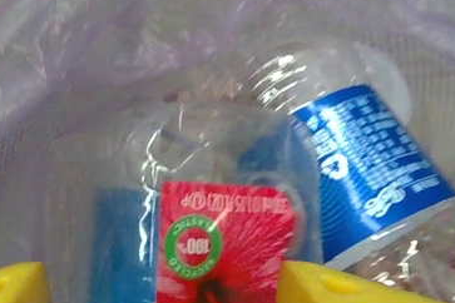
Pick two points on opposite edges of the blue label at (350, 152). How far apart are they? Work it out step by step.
True size ~ 4.0 cm
Endpoints: (321, 97), (390, 227)
Apparent size = sqrt((390 - 321)**2 + (227 - 97)**2) = 147 px
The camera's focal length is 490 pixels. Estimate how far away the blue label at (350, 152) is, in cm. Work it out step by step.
Depth = focal length * true size / apparent size = 490 * 4.0 / 147 = 13.3 cm
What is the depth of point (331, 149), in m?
0.140
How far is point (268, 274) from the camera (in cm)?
10.4
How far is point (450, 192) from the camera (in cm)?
13.8
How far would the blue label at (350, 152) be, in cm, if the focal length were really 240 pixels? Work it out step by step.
Depth = focal length * true size / apparent size = 240 * 4.0 / 147 = 6.5 cm
